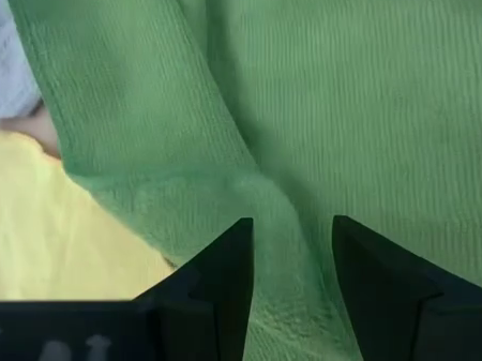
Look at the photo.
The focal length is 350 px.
### What's the left-right separation from the fingertips to the soft yellow microfiber towel @ <55, 252>?
(a) left: 15.8cm (b) right: 15.8cm
a

### i need the depth for the green towel @ <288, 100>
(a) 15.1cm (b) 24.3cm
a

### Report the green towel @ <288, 100>'s offset above or below the gripper's aim line in the gripper's own frame.
(a) up: 3.3cm (b) down: 3.3cm
a

